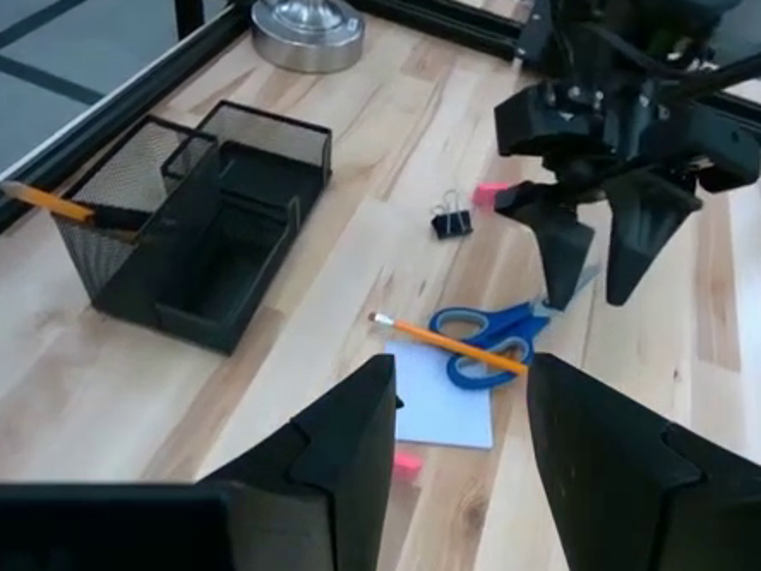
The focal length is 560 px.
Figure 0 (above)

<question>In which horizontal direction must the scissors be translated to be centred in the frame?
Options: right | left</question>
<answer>left</answer>
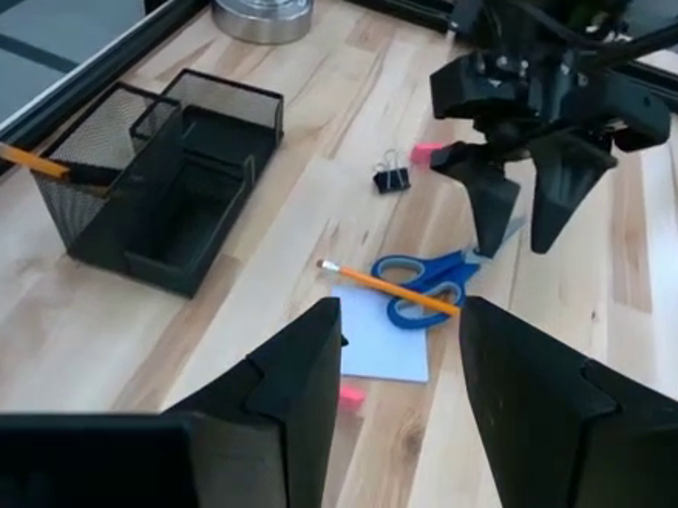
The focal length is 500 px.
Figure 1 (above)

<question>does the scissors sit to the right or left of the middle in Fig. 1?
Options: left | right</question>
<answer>right</answer>
